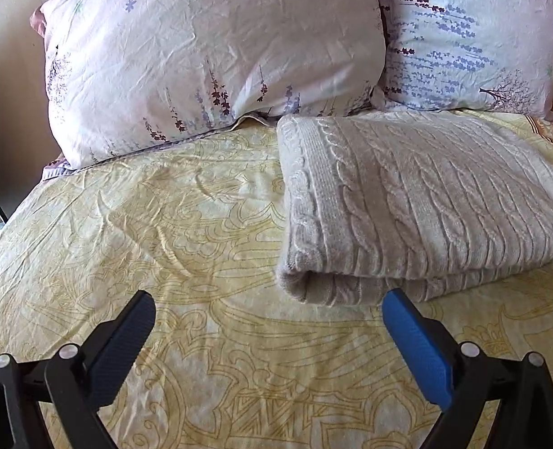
- What's the z-distance of the surface at 416,155 from the camera?
- That's 16.2 cm.
- How much distance separates the camera from the surface at 404,272?
- 12.4 cm, roughly.
- Measured from the camera, is the surface at 286,83 farther than the surface at 127,343? (Y/N)
- Y
- Which object has the greater depth, the surface at 362,228 or the surface at 184,67?
- It would be the surface at 184,67.
- Report the depth value at the surface at 361,151.
- It's about 16.1 cm away.
